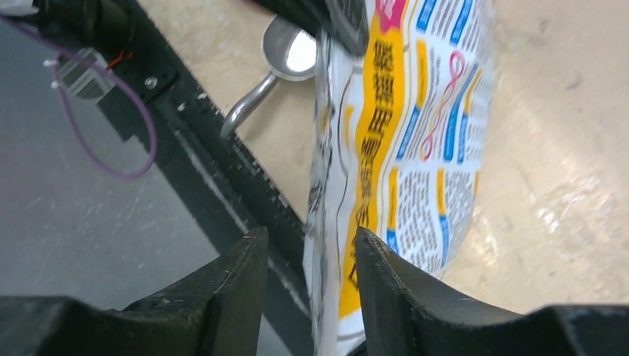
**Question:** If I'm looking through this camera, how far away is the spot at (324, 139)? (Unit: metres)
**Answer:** 0.181 metres

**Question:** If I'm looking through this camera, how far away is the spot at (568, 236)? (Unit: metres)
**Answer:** 0.405 metres

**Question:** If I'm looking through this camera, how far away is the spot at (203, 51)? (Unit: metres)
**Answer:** 0.474 metres

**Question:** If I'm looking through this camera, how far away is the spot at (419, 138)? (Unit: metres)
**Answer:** 0.239 metres

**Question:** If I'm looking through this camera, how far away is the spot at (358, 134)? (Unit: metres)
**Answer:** 0.190 metres

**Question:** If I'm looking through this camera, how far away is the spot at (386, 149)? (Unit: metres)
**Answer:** 0.210 metres

